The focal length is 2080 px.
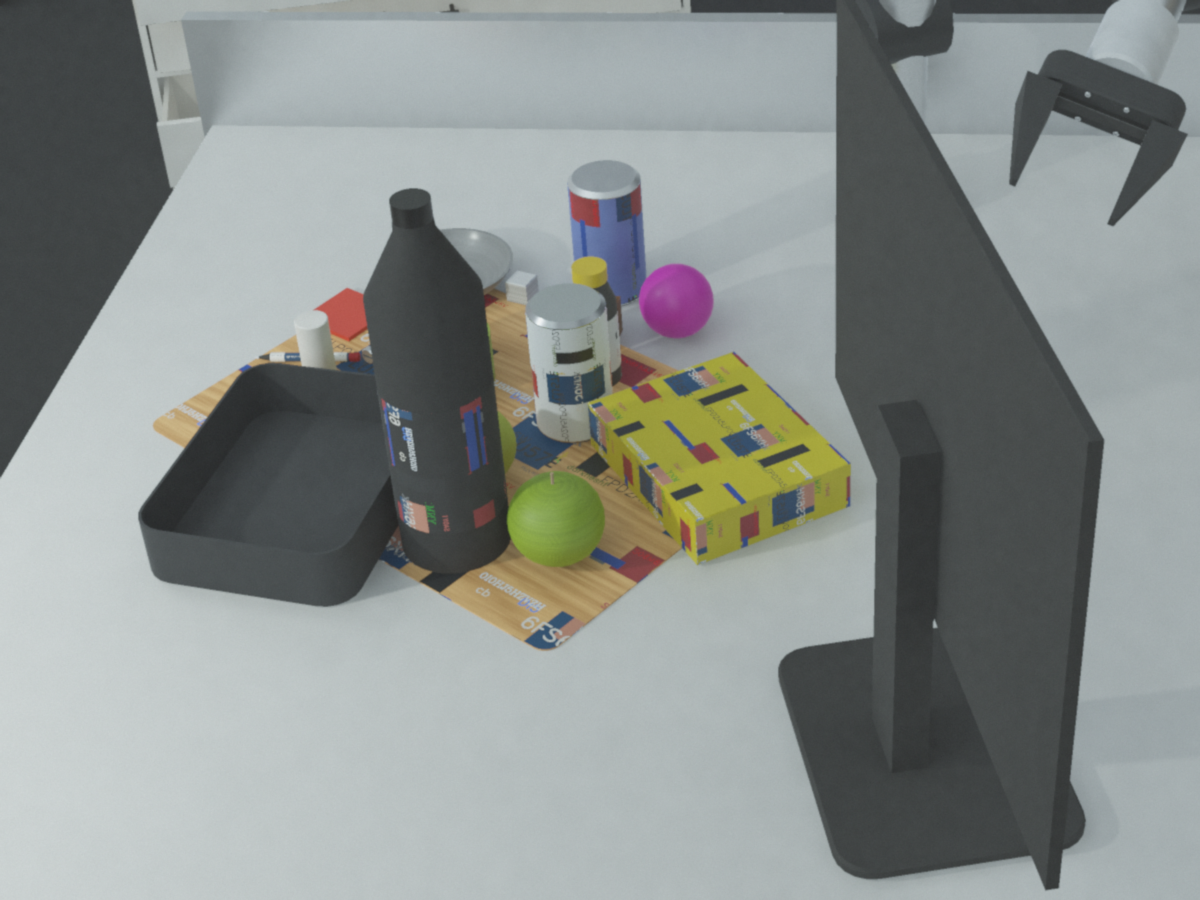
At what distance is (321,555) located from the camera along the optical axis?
5.150 ft

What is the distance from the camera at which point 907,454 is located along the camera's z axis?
49.26 inches

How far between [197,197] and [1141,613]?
1072mm

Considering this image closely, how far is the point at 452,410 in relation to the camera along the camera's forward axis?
153.1 centimetres

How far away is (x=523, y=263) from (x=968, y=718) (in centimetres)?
72.6

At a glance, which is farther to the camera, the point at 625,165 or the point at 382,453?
the point at 625,165

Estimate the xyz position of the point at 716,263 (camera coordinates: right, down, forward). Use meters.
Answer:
(0.110, -0.176, 1.960)

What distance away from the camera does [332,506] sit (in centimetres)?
169.5

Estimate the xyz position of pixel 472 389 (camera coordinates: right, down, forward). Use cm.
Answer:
(-9.4, -4.5, 153.2)

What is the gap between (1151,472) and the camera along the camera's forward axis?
5.473ft

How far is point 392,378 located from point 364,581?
0.610 feet

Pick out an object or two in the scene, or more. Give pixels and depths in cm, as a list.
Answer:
- bottle (436, 394): 151.9 cm
- box (719, 457): 164.5 cm

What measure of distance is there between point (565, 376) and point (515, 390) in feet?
0.400

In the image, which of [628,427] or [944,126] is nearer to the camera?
[628,427]

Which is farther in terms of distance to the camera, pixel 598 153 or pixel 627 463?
pixel 598 153

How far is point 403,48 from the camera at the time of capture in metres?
2.159

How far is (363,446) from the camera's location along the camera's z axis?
1.758 metres

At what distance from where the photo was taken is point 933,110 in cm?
211.5
